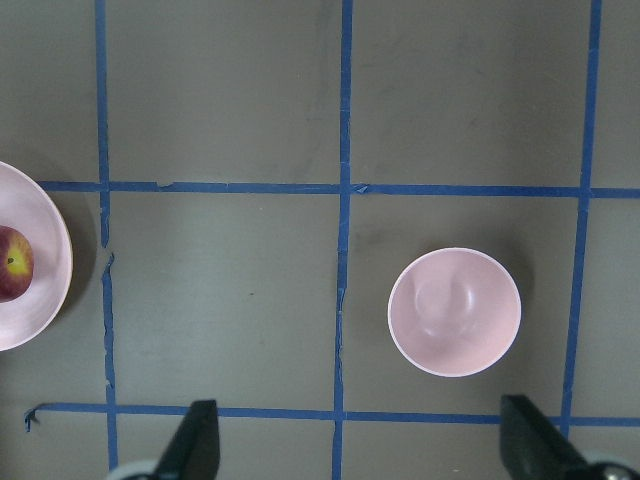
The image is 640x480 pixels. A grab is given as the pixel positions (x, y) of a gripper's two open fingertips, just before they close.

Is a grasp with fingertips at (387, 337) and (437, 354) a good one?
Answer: No

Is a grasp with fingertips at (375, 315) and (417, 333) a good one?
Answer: No

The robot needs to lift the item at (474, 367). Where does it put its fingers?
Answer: [[469, 309], [528, 315]]

